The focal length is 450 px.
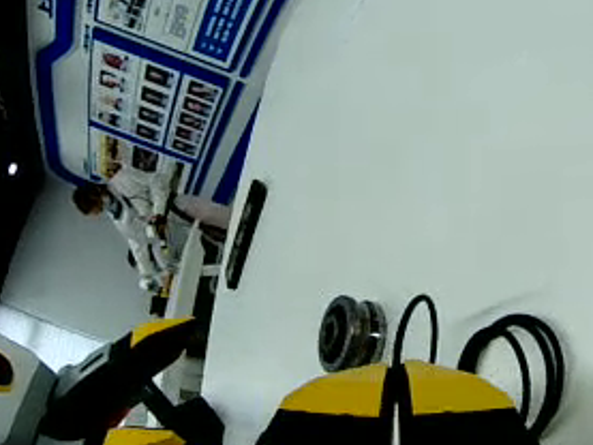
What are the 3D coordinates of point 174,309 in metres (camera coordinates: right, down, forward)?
(-0.593, 0.422, 2.105)

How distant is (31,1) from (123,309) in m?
2.782

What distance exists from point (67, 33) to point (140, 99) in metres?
0.772

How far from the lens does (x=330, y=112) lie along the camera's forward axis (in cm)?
43.5

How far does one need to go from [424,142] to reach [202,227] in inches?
86.71

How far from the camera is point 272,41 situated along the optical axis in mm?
2651

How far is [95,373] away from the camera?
261mm

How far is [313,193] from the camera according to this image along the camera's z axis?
0.404 m

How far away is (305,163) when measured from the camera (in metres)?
0.471

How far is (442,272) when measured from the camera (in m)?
0.185

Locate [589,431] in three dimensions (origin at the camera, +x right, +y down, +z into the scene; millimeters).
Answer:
(74, 61, 95)

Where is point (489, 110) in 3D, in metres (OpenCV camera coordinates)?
(0.084, -0.049, 0.181)

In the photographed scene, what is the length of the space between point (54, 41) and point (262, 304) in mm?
3232

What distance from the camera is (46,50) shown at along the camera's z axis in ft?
9.492

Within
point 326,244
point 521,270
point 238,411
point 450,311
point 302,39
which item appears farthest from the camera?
point 302,39

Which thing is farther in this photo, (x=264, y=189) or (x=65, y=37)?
(x=65, y=37)

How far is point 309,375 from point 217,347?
1.351 ft

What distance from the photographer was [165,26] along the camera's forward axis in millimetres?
2617

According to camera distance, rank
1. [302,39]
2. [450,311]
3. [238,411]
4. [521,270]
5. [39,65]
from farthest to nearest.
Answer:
[39,65] → [302,39] → [238,411] → [450,311] → [521,270]

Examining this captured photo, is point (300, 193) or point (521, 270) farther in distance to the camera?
point (300, 193)

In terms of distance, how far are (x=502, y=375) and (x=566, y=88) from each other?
105 mm

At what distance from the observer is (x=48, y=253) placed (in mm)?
4127

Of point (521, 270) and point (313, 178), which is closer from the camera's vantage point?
point (521, 270)
